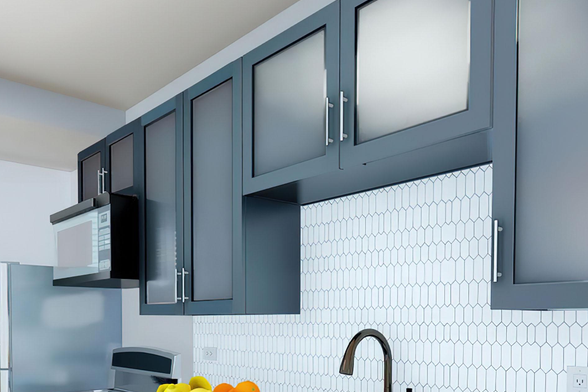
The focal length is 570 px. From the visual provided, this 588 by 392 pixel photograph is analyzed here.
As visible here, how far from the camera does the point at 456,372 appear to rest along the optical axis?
5.74 feet

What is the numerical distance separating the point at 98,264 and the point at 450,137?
1972 mm

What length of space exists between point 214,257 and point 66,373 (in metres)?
1.65

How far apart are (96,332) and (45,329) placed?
33cm

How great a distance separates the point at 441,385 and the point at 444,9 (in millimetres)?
1116

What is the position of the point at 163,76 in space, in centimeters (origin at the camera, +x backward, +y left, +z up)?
(-328, 75, 69)

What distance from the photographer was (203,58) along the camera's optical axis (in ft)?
10.1

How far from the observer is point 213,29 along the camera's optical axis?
276 centimetres

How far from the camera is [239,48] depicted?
288 cm

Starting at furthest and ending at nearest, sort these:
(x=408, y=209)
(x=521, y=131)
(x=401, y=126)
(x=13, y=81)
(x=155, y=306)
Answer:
(x=13, y=81) > (x=155, y=306) > (x=408, y=209) > (x=401, y=126) > (x=521, y=131)

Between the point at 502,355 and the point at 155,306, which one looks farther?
the point at 155,306

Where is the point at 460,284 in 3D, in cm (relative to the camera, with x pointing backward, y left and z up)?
(-177, -52, -28)

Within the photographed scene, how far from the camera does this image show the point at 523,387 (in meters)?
1.58

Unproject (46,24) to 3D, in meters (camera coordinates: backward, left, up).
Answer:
(-2.62, 1.14, 0.79)

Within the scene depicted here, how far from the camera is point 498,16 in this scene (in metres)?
1.36

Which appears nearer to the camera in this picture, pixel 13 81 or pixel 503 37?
pixel 503 37

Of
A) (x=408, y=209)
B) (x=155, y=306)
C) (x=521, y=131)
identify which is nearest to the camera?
(x=521, y=131)

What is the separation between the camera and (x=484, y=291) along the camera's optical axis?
1695 mm

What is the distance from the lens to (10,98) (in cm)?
323

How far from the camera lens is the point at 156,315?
2.88 metres

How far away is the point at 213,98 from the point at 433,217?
1060 millimetres

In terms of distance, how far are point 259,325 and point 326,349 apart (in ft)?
1.43

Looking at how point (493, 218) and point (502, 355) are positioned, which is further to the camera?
point (502, 355)
